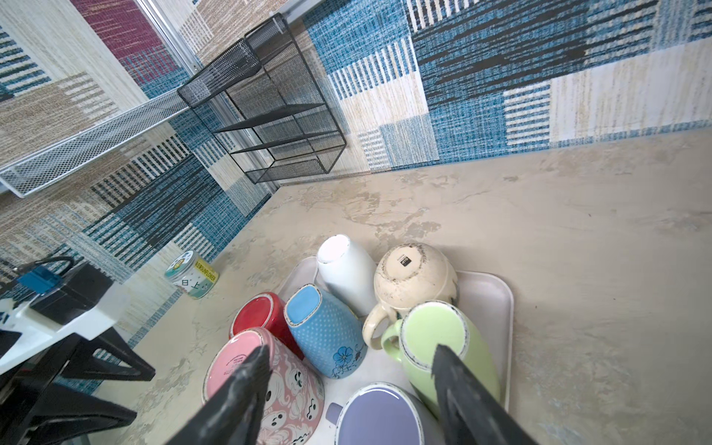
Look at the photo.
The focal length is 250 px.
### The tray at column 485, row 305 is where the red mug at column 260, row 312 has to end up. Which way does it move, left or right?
right

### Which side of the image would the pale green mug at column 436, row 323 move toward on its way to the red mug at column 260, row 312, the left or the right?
left

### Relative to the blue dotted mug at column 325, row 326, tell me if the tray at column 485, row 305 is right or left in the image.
right

